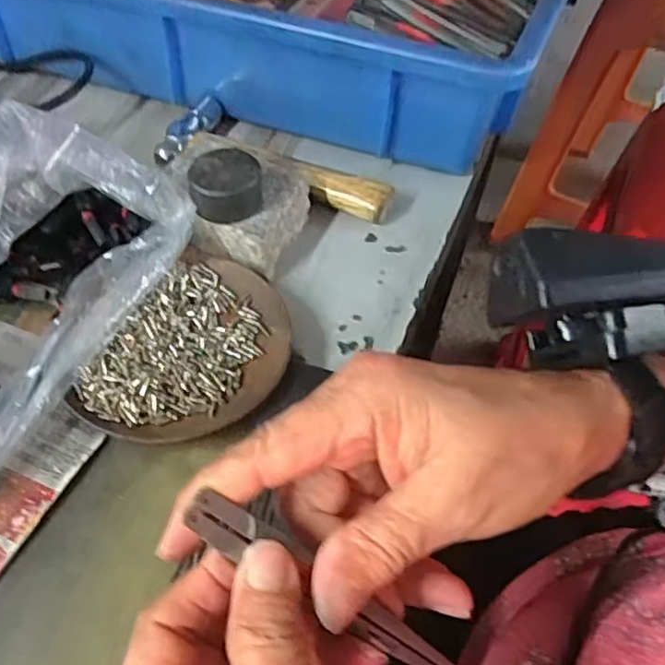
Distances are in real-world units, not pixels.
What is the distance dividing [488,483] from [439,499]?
15 millimetres

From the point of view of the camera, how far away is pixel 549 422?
20.1 centimetres

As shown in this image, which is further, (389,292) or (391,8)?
(391,8)

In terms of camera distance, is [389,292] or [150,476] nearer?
[150,476]

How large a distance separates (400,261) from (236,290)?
97 mm

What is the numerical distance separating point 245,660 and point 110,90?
16.76 inches

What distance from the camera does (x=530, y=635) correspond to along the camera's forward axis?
33.2 centimetres

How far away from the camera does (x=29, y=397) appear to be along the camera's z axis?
0.27 metres

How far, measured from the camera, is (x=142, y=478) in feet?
0.89

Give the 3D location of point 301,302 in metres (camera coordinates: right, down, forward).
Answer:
(-0.020, -0.014, 0.350)

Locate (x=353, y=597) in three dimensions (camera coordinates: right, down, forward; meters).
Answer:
(0.005, 0.077, 0.180)

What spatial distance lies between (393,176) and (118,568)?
29.7 centimetres

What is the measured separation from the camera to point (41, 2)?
1.430ft

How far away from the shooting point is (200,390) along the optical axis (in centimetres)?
29.3

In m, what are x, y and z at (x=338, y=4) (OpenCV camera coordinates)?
(-0.002, -0.265, 0.574)

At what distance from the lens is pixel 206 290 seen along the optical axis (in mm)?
332

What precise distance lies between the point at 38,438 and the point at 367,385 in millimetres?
172

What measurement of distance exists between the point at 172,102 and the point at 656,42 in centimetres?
91.0

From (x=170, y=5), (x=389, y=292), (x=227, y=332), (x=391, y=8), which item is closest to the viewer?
(x=227, y=332)

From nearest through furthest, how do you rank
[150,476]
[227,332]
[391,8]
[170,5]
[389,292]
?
[150,476]
[227,332]
[389,292]
[170,5]
[391,8]

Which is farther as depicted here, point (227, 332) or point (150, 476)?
point (227, 332)

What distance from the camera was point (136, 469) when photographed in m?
0.27

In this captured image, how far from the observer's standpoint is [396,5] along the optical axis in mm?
458
